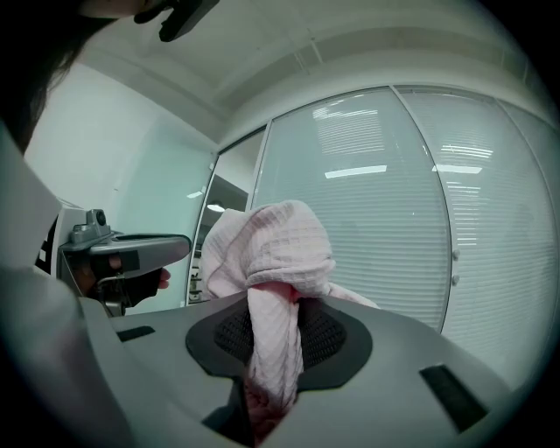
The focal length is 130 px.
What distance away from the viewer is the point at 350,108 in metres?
0.66

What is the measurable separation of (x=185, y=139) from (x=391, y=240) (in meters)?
2.04

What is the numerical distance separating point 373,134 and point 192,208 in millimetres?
1735

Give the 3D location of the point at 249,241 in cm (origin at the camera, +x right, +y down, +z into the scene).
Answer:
(-2.4, 1.4, 9.9)

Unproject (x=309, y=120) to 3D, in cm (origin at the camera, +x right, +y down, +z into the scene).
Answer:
(21.1, -78.1, 83.6)

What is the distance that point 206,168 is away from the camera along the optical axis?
1.46 meters

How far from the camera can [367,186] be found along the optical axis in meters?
0.53

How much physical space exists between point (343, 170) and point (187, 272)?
1729 millimetres

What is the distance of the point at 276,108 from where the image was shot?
111.3 centimetres

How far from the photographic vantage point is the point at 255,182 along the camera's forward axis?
3.109 feet

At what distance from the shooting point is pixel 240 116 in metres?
1.53

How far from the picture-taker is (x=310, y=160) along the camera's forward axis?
2.432 ft

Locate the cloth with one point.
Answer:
[276,255]

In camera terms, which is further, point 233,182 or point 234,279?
point 233,182

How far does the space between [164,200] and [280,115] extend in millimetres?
1424

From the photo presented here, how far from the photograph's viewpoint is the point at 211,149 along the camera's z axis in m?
1.48

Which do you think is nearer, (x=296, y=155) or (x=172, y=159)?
(x=296, y=155)

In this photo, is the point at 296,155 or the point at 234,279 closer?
the point at 234,279
